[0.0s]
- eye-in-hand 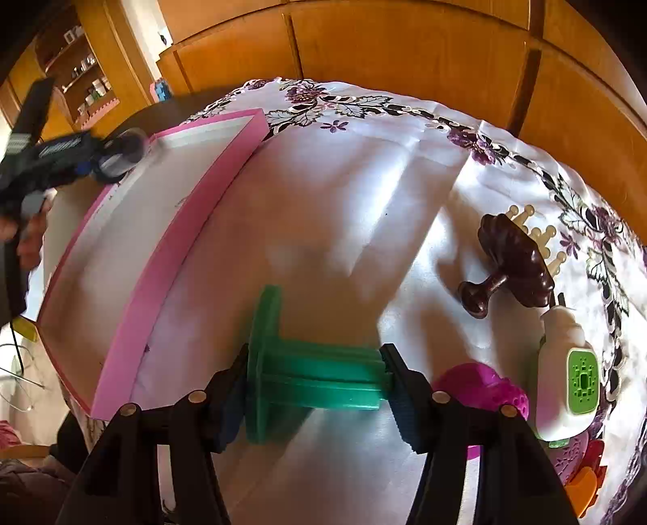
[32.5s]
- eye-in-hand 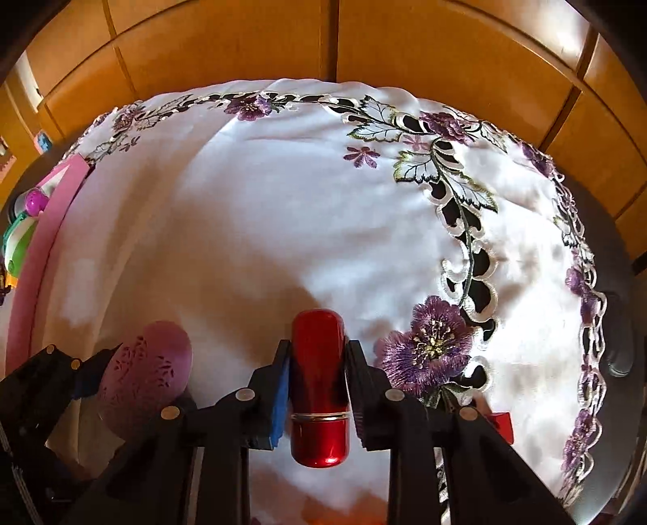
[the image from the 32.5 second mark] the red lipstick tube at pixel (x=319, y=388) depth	95mm
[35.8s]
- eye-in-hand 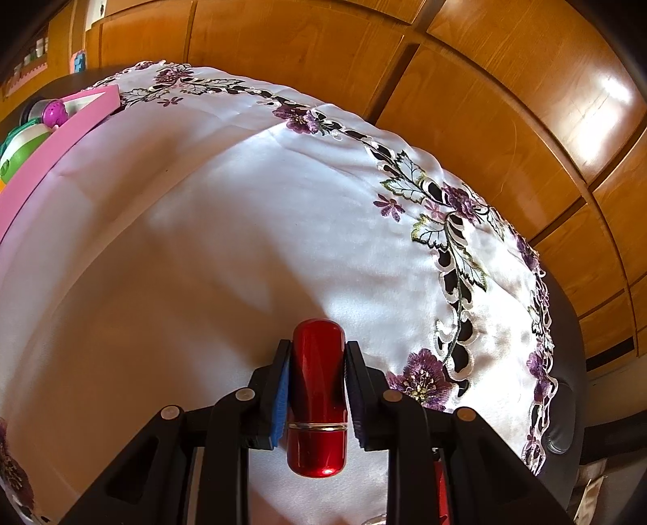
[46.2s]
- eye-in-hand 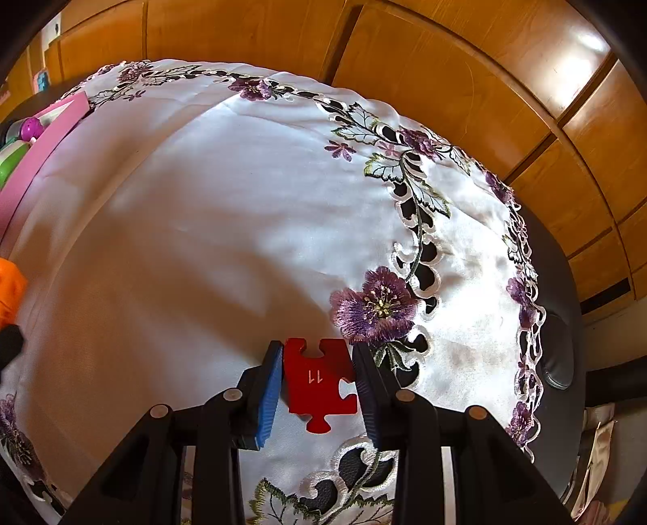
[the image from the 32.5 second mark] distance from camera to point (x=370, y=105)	207mm
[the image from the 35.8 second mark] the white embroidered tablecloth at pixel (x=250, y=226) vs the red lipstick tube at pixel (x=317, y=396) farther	The white embroidered tablecloth
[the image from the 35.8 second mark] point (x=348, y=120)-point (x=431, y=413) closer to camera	Point (x=431, y=413)
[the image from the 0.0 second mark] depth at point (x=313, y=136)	213mm
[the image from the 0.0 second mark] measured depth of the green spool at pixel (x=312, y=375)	96mm
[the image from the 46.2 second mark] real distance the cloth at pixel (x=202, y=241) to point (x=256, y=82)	234mm
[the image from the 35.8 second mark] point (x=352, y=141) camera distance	232mm
